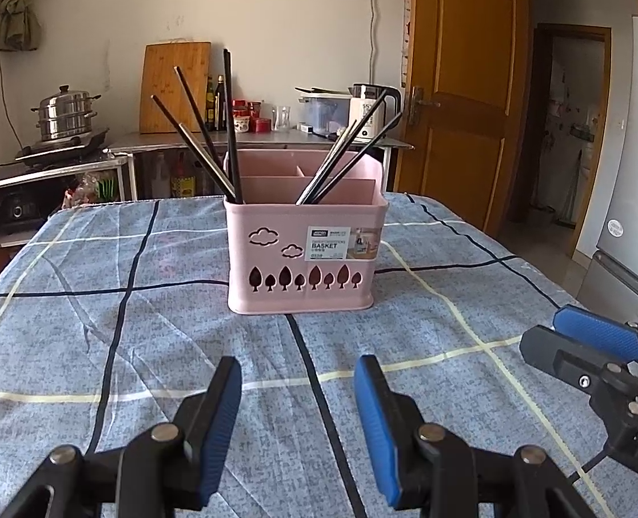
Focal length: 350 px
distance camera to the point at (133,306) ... 0.31 meters
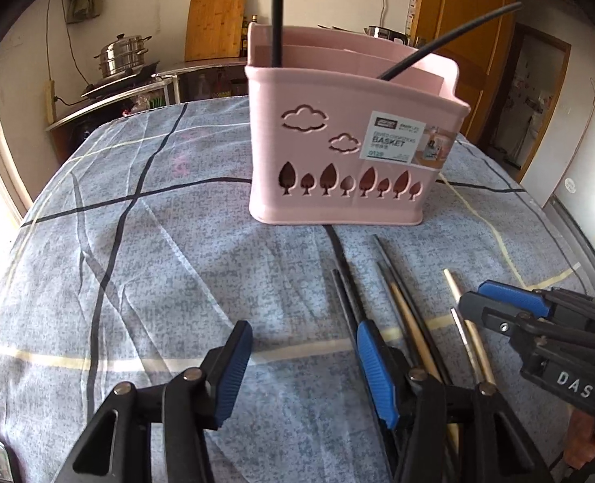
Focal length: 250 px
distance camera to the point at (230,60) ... 0.94 meters
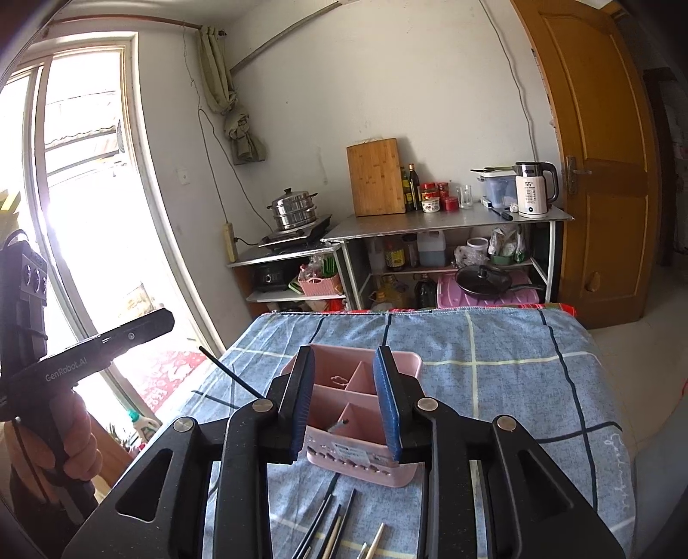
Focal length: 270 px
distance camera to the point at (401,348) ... 0.48 meters
